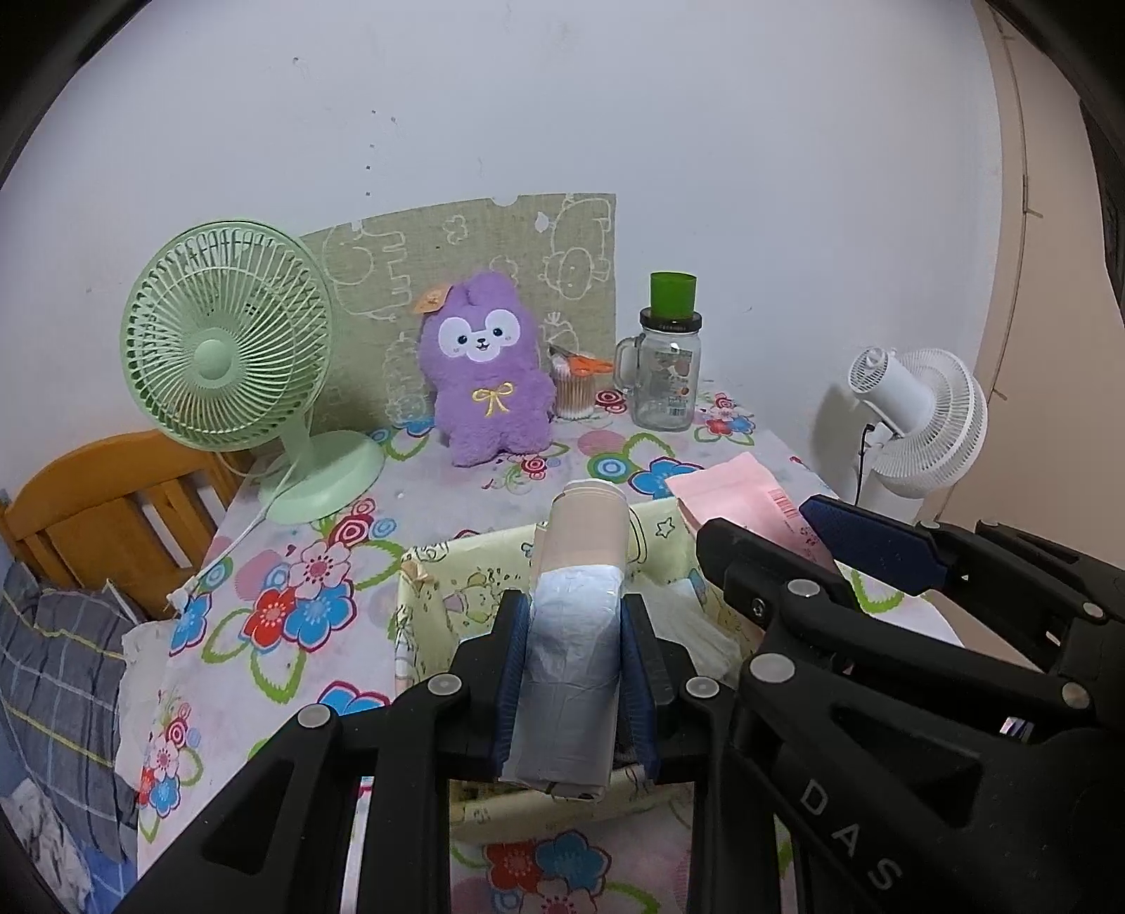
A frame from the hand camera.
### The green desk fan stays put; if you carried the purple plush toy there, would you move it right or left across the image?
left

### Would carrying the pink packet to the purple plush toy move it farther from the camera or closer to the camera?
farther

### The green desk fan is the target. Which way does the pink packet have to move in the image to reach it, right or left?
left

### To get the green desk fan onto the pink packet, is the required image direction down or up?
down

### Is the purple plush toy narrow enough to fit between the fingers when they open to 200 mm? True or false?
true

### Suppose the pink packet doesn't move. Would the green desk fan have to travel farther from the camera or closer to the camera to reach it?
closer

